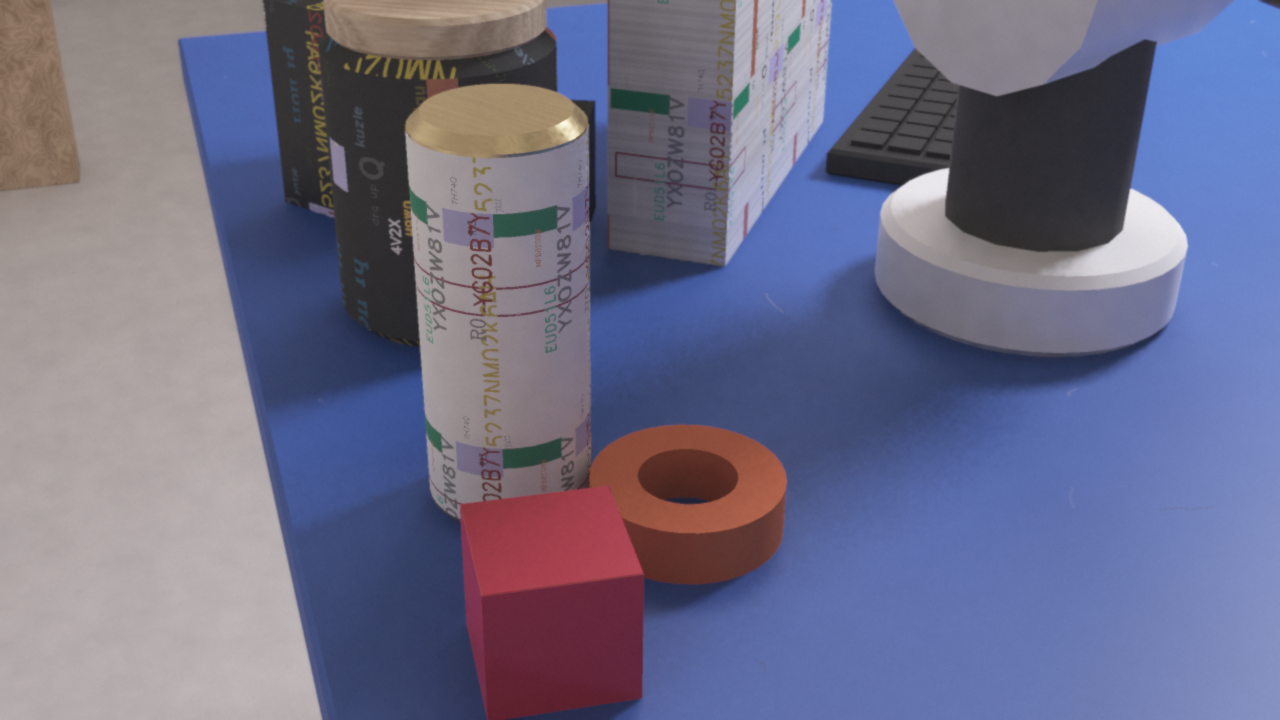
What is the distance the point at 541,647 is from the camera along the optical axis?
39.4 cm

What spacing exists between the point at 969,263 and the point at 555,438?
0.202 meters

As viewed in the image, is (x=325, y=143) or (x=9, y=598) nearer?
(x=325, y=143)

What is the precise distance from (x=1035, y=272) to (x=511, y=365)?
23.0 centimetres

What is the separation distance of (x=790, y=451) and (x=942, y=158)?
265mm

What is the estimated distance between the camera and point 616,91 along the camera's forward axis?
632 millimetres

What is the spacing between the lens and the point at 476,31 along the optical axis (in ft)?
1.731

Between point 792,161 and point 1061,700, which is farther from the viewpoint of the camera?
point 792,161

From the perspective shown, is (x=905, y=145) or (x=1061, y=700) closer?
(x=1061, y=700)

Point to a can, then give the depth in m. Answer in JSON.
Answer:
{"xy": [502, 290], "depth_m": 0.433}

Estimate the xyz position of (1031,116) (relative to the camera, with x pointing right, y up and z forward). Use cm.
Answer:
(14.8, 9.2, 56.5)

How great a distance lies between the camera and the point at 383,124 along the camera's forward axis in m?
0.539

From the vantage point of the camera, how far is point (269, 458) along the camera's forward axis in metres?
0.529

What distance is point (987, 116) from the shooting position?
57.7 centimetres

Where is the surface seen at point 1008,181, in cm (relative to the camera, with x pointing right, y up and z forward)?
(14.3, 6.9, 58.0)

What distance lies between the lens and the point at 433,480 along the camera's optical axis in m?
0.482

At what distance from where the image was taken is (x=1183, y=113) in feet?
2.746

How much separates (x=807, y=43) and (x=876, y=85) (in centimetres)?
14.2
